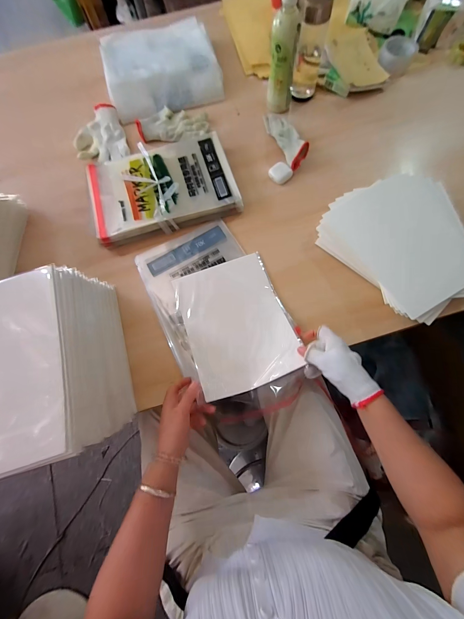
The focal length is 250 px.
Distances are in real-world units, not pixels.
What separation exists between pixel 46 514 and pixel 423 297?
5.474 ft

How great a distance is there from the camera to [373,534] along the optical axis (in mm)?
415

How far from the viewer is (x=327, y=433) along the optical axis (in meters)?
0.486

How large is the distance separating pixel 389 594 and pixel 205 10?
1.481 meters

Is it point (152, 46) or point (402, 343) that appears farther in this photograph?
point (402, 343)

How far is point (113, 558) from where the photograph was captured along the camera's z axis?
0.323 m

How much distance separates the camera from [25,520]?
1157 millimetres

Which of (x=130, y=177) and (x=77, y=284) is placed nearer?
(x=77, y=284)

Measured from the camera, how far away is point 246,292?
534 mm

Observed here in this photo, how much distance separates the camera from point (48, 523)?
114.1 cm

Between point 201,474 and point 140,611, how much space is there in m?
0.209

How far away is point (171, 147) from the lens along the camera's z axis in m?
0.631

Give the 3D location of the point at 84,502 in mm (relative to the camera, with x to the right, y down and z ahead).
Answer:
(-658, 864, 1139)

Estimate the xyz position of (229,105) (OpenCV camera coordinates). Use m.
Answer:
(-0.008, -0.569, 0.713)

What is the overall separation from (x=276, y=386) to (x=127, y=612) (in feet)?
1.086

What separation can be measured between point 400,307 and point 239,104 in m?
0.684

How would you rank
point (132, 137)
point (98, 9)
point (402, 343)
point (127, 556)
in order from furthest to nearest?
1. point (98, 9)
2. point (402, 343)
3. point (132, 137)
4. point (127, 556)

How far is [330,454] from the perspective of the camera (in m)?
0.469

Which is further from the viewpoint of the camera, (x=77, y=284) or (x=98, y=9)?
(x=98, y=9)

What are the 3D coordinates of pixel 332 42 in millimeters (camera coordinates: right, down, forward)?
(275, -728, 696)

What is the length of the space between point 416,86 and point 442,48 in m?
0.156

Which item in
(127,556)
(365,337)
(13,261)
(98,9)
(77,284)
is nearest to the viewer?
(127,556)

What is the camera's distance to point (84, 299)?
434mm
